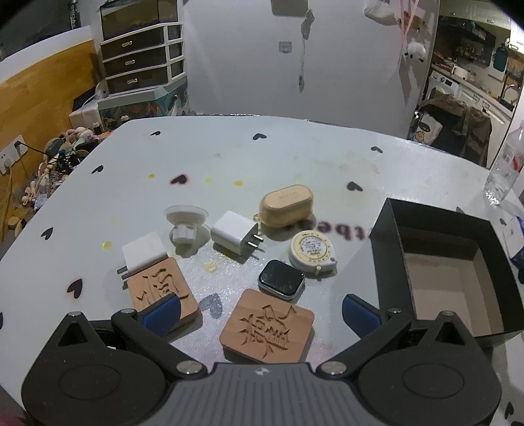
If the carved wooden block seen at (267, 326) and the white adapter were packed into a tray keeping their left-to-right order from the photo, which end would the white adapter go in, left or right? Left.
If you stood behind the lens, would the white adapter be on your right compared to the carved wooden block seen at (267, 326)? No.
